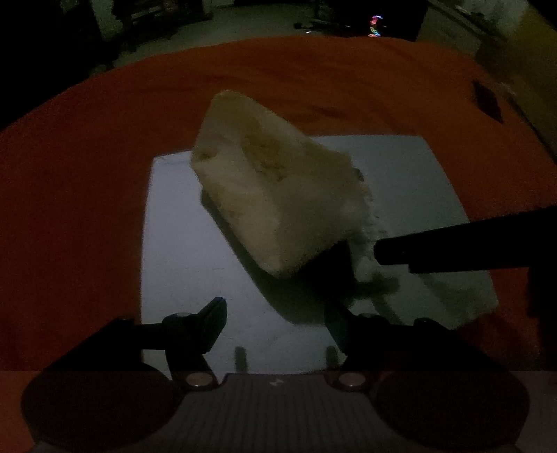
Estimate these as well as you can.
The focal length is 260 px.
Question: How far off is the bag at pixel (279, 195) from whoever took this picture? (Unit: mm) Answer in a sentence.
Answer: The distance between the lens and the bag at pixel (279, 195) is 173 millimeters.

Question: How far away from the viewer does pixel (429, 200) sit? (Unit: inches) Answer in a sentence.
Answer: Pixel (429, 200) sits 10 inches from the camera.

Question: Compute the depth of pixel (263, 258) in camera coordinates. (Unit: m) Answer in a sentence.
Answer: Looking through the camera, pixel (263, 258) is about 0.18 meters away.

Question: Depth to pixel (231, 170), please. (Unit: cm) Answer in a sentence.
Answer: Pixel (231, 170) appears at a camera distance of 20 centimeters.

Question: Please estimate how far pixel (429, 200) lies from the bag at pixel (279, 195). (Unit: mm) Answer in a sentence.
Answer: The distance separating pixel (429, 200) and the bag at pixel (279, 195) is roughly 182 millimeters.

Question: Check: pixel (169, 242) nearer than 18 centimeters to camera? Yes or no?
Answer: No

